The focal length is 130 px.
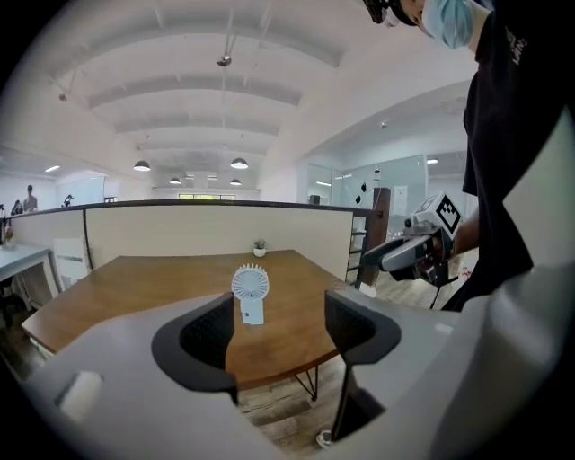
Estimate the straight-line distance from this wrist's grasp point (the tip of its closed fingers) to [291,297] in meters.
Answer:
0.28

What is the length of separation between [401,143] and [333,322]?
399.5 cm

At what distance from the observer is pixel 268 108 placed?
285.4 centimetres

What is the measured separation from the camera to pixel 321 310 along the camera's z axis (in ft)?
0.99

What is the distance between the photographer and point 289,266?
0.57m

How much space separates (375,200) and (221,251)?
1592mm

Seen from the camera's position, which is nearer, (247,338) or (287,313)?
(247,338)

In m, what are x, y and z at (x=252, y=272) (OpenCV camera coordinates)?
(-0.060, 0.080, 0.236)

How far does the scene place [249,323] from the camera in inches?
9.85

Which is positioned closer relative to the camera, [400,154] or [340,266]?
[340,266]

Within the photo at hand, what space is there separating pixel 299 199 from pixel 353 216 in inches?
113.83

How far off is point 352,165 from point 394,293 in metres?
3.67

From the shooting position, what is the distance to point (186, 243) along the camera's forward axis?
0.58 meters

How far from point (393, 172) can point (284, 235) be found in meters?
3.57

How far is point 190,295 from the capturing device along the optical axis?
1.028 ft

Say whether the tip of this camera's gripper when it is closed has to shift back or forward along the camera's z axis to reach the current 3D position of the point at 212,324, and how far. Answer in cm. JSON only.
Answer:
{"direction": "back", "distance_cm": 4.8}

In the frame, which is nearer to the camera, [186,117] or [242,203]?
[242,203]

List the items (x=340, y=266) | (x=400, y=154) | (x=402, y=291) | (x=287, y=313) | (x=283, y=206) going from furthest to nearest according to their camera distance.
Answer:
(x=400, y=154) > (x=402, y=291) > (x=340, y=266) > (x=283, y=206) > (x=287, y=313)

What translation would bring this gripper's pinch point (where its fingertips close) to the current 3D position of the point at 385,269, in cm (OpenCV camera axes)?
(13.9, 0.8, 5.9)

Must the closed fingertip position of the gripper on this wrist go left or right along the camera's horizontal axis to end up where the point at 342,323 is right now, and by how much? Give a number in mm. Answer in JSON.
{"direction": "right", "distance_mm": 25}

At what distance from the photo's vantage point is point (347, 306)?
6.4cm

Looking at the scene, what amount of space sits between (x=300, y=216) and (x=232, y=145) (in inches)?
194.08

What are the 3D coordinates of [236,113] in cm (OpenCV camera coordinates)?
(-132.5, -310.4, 289.7)

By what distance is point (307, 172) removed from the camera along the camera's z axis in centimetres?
376.0

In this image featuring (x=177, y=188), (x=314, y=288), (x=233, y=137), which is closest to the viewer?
(x=314, y=288)

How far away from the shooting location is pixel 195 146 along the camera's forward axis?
3823mm

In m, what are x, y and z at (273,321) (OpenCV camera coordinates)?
(-0.027, 0.205, 0.264)
